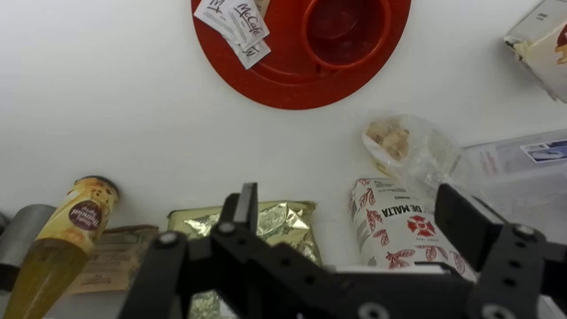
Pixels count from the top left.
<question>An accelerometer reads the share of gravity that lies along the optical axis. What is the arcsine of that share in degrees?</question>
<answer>50</answer>
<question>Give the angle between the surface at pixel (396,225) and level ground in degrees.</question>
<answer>87</answer>
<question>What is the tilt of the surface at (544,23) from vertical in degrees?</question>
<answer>2</answer>
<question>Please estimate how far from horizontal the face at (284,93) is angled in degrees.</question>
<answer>7</answer>
